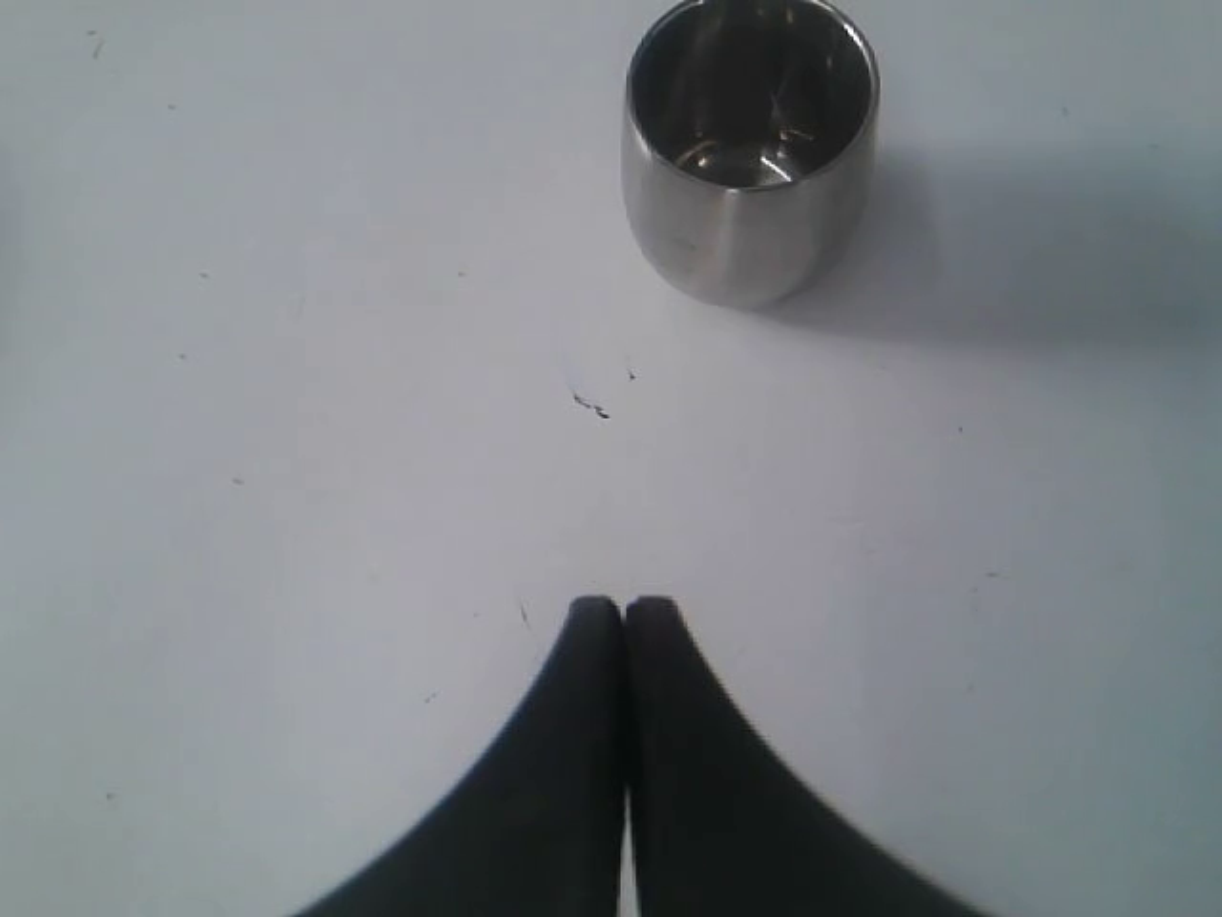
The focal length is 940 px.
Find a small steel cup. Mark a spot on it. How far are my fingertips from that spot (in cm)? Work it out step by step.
Where the fingertips would meet: pixel (620, 666), depth ≈ 12.0 cm
Small steel cup: pixel (753, 94), depth ≈ 29.8 cm
Forward = object depth - fingertip depth = 29.8 - 12.0 = 17.8 cm
Right of the fingertips ≈ 4.4 cm
Down from the fingertips ≈ -13.3 cm
Straight-line distance = sqrt(forward^2 + right^2 + down^2) = sqrt(17.8^2 + 4.4^2 + (-13.3)^2) = 22.7 cm
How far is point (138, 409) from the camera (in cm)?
32.4
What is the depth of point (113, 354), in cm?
33.4
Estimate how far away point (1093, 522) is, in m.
0.28
